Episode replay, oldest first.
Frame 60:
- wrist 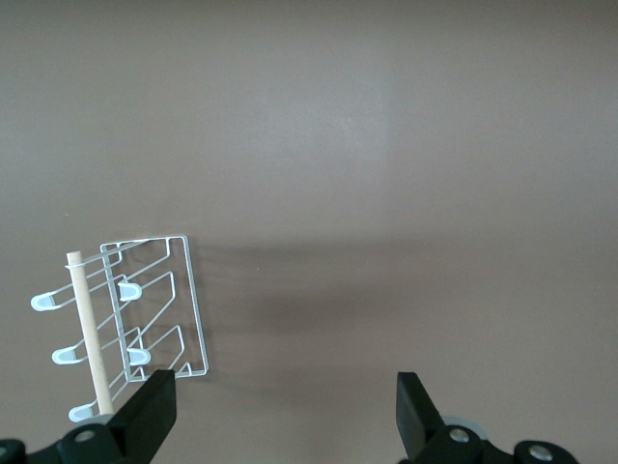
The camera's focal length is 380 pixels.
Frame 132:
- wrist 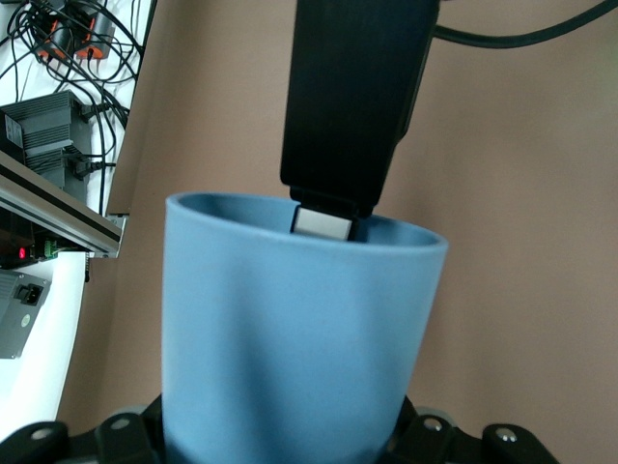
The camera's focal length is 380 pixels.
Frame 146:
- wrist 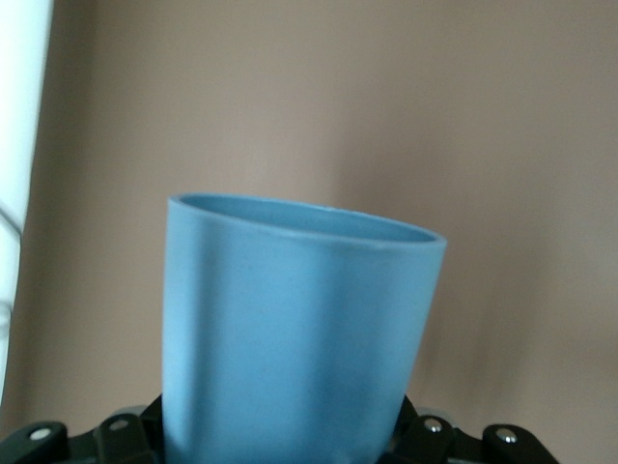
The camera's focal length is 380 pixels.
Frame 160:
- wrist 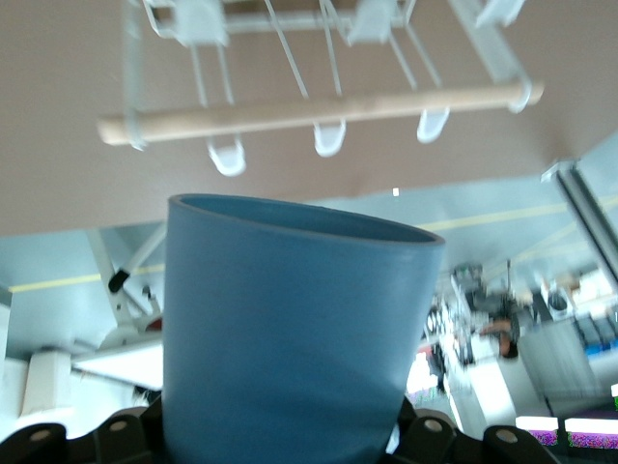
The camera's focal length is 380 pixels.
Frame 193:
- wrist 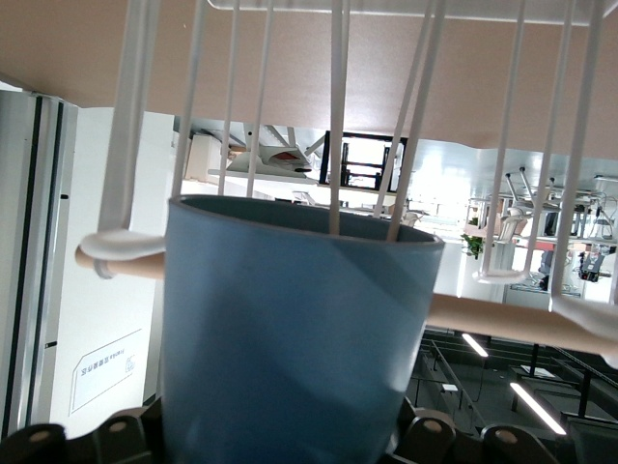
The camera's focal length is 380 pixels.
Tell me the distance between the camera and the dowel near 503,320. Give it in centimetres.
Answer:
14.2 cm
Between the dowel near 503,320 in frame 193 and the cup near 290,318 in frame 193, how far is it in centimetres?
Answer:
10.2 cm
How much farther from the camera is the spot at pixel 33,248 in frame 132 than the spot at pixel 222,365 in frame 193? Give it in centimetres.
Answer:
49.1 cm
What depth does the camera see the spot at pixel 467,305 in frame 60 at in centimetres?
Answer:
57.7 cm
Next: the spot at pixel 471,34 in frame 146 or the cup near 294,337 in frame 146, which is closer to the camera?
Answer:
The cup near 294,337 in frame 146
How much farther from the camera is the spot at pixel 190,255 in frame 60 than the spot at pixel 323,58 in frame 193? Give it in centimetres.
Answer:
26.0 cm
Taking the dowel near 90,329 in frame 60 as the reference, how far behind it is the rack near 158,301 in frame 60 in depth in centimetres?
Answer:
17.0 cm
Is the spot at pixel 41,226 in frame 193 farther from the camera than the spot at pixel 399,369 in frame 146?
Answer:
Yes
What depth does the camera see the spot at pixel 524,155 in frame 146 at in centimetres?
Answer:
48.9 cm
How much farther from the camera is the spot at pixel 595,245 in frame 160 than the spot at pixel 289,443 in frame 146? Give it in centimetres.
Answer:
64.7 cm
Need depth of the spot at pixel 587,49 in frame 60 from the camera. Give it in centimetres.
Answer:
51.1 cm
